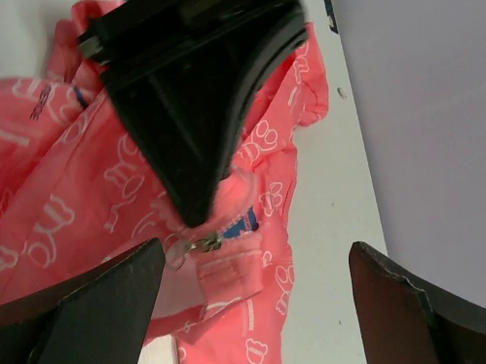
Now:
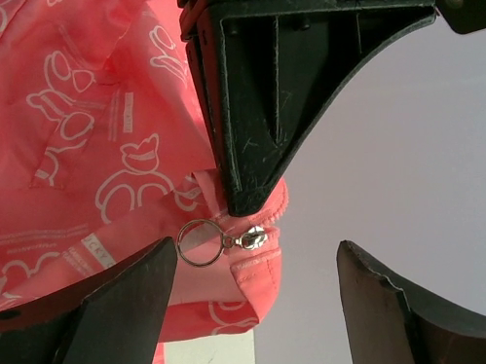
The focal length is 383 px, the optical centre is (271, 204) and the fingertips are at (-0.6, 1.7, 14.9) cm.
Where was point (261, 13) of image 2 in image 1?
[136, 77]
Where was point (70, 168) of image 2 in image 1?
[123, 219]
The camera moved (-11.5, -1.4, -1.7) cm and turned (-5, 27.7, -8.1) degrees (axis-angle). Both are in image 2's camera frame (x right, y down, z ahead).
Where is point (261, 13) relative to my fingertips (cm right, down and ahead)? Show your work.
Match in image 1: (136, 77)
Lens distortion: small
With the camera's turn undone = (136, 77) rotated by (5, -27.7, 8.1) degrees = (-119, -61)
Shift in x = -119 − 261 = -380 px
Pixels from centre = -119 − 271 = -390 px
Depth = (focal length × move right − pixels from centre × move ahead) ÷ shift = (383 × (-11.5) − (-390) × (-1.7)) ÷ (-380) = (-4404.5 − 663) ÷ (-380) = -5067.5 ÷ (-380) = 13.3 cm
Right of the camera = (x − centre x) × depth ÷ focal length = (261 − 271) × 13.3 ÷ 383 = -0.3 cm
Down from the camera = (y − centre y) × depth ÷ focal length = (13 − 204) × 13.3 ÷ 383 = -6.6 cm
From the fingertips = (right, down, depth) − fingertips = (-0.3, -6.6, 13.3) − (-0.6, 1.7, 14.9) = (0.3, -8.3, -1.6) cm
If I closed now, would that point be between the fingertips? no
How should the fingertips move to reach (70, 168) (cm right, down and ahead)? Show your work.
Match in image 1: (123, 219)
Lens distortion: small
With the camera's turn undone = (123, 219) rotated by (5, -27.7, 8.1) degrees = (-166, 137)
Shift in x = -166 − 70 = -236 px
Pixels from centre = -166 − 271 = -437 px
Depth = (focal length × move right − pixels from centre × move ahead) ÷ shift = (383 × (-11.5) − (-437) × (-1.7)) ÷ (-236) = (-4404.5 − 742.9) ÷ (-236) = -5147.4 ÷ (-236) = 21.8 cm
Right of the camera = (x − centre x) × depth ÷ focal length = (70 − 271) × 21.8 ÷ 383 = -11.4 cm
Down from the camera = (y − centre y) × depth ÷ focal length = (168 − 204) × 21.8 ÷ 383 = -2.0 cm
From the fingertips = (right, down, depth) − fingertips = (-11.4, -2.0, 21.8) − (-0.6, 1.7, 14.9) = (-10.8, -3.7, 6.9) cm
If I closed now, would that point be between the fingertips? no
